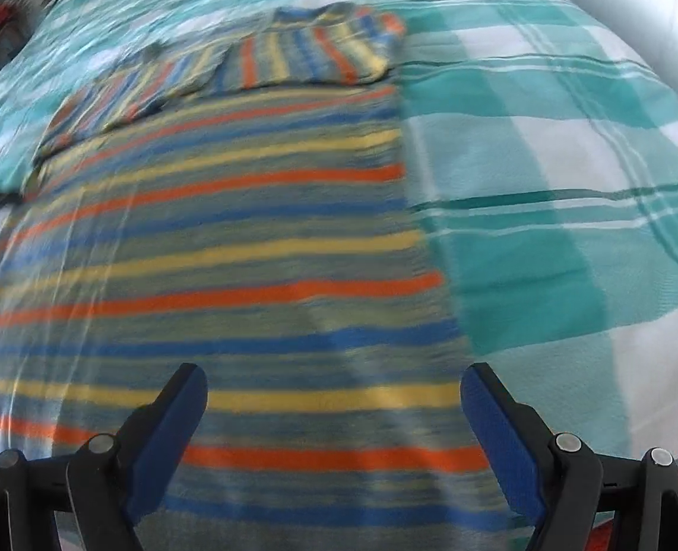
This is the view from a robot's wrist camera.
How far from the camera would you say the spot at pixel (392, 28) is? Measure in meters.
The camera is 0.307 m from the spot at pixel (392, 28).
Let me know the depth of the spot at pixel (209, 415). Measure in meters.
The camera is 0.142 m from the spot at pixel (209, 415).
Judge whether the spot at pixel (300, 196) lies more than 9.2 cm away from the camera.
Yes
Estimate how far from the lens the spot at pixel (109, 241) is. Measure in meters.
Somewhere near 0.199 m.
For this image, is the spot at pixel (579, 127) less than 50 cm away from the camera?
Yes
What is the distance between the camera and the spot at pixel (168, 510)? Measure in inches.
It's about 4.7 in away.
